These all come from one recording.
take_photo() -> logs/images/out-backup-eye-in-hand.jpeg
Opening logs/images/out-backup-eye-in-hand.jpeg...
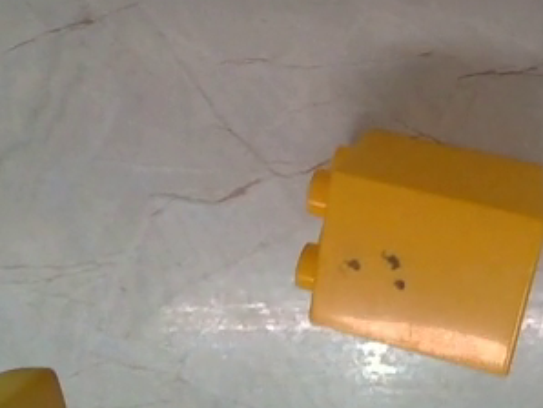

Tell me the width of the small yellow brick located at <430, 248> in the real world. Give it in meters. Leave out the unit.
0.038
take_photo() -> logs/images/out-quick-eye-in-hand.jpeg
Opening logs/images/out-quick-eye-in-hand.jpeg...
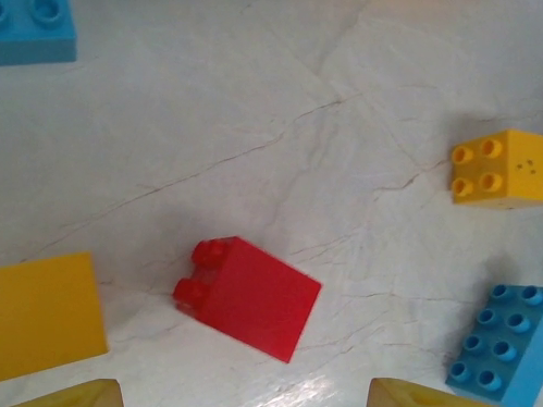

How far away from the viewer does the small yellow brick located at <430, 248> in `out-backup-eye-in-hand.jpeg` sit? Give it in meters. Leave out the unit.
0.127
